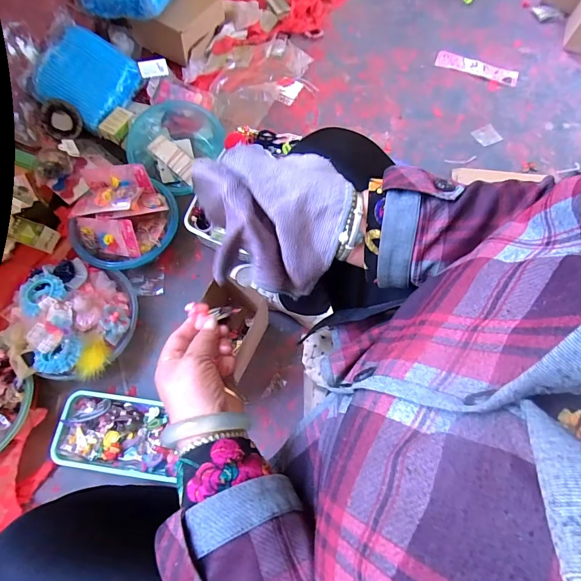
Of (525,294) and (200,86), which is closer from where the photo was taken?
(525,294)

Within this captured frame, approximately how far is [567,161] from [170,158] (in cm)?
100.9

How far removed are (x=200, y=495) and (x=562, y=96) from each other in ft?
4.385

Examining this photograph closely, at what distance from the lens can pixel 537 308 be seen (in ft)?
0.588

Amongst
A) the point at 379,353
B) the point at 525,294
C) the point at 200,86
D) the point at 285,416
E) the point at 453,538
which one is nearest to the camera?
the point at 453,538

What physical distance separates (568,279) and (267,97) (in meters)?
1.030

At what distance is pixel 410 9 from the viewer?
1.173m

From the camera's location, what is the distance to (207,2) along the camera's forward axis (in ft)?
3.426

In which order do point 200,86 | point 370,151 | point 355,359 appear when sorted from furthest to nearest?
point 200,86, point 370,151, point 355,359

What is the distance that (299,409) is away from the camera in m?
0.748

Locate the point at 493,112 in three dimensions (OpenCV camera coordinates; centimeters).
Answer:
(55.9, -48.9, 102.0)

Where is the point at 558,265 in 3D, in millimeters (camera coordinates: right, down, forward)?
(141, -13, 194)

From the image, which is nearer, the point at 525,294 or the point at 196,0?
the point at 525,294

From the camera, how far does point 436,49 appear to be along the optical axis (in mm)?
1116

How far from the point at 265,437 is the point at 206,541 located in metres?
0.515

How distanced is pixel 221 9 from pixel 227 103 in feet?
1.017

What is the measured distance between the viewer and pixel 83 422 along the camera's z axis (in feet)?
2.263

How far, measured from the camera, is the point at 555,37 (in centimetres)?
112.9

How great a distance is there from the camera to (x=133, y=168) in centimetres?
78.2

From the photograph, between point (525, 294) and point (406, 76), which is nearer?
point (525, 294)

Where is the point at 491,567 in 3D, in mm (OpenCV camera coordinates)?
(67, 92, 123)

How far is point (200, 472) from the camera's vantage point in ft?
0.885

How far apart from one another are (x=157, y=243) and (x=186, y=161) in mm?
254
